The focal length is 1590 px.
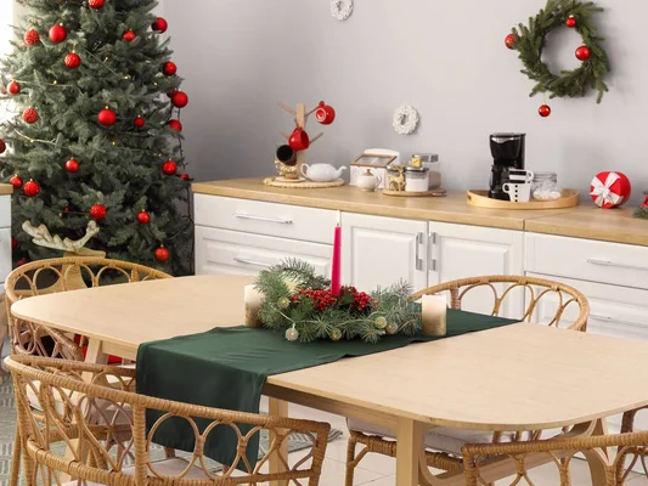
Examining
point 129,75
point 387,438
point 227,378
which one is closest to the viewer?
point 227,378

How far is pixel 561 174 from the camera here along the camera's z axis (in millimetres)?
6320

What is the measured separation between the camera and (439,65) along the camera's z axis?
22.2 feet

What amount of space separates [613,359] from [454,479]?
44 centimetres

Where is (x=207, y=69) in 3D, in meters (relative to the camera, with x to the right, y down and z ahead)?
(-0.60, -0.89, 8.11)

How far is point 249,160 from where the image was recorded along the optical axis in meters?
7.93

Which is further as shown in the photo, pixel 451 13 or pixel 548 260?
pixel 451 13

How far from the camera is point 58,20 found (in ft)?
22.5

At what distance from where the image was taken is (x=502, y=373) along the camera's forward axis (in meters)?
3.30

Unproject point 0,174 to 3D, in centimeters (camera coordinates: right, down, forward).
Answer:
(-144, -31, 706)

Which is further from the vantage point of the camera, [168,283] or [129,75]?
[129,75]

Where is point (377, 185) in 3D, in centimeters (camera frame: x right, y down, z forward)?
(23, -25, 689)

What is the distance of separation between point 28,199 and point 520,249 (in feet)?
7.78

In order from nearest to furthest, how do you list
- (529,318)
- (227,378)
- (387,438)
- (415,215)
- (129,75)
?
(227,378), (387,438), (529,318), (415,215), (129,75)

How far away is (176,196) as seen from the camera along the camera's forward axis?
739 cm

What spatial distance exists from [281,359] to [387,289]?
616mm

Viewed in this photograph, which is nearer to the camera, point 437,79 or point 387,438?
point 387,438

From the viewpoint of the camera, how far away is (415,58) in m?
6.88

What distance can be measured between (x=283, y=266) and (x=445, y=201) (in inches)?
98.2

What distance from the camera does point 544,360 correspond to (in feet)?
11.3

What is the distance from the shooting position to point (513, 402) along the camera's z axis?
9.86ft

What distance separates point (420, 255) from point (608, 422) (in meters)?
1.07

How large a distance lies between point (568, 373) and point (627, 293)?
1898 mm
